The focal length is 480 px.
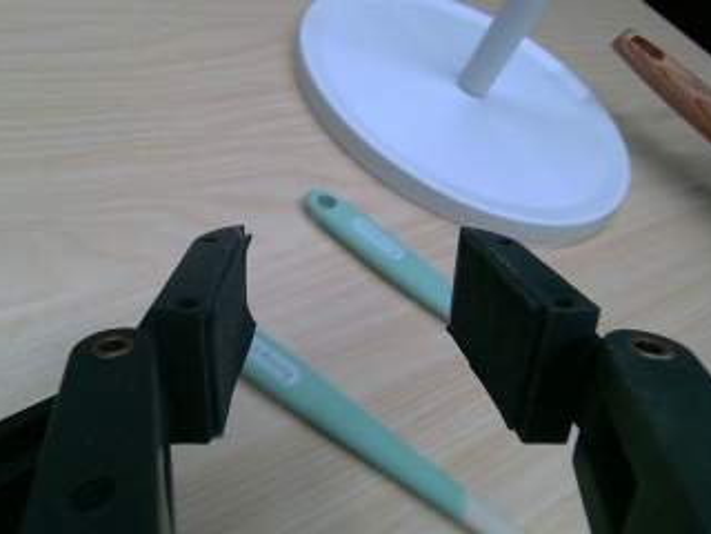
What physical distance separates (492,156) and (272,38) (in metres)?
0.137

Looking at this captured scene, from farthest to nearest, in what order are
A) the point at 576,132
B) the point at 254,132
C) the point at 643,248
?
1. the point at 576,132
2. the point at 643,248
3. the point at 254,132

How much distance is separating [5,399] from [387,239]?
13.8 cm

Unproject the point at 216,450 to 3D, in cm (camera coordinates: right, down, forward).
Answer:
(-4.0, 5.2, 13.5)

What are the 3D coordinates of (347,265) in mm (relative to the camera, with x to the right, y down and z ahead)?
(-3, 0, 191)

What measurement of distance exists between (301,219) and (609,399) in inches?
5.65

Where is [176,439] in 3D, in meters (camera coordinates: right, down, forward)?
(-0.031, 0.030, 0.080)

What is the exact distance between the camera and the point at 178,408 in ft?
0.257

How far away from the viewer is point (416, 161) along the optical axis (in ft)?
0.746

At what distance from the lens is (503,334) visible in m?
0.091

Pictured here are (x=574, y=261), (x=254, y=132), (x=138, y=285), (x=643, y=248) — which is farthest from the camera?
(x=643, y=248)

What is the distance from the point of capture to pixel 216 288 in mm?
82

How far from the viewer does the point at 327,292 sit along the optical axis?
180mm

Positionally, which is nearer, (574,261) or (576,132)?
(574,261)

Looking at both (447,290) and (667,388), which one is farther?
(447,290)

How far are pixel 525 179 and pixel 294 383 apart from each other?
6.65 inches

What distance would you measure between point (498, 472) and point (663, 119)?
349 mm

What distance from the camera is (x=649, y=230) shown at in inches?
11.38

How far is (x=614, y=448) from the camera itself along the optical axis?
0.240ft

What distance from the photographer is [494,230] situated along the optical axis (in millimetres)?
231

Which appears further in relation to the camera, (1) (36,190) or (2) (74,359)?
(1) (36,190)

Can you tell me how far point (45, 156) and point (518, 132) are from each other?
0.771ft

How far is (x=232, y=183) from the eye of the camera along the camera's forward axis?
0.637 feet
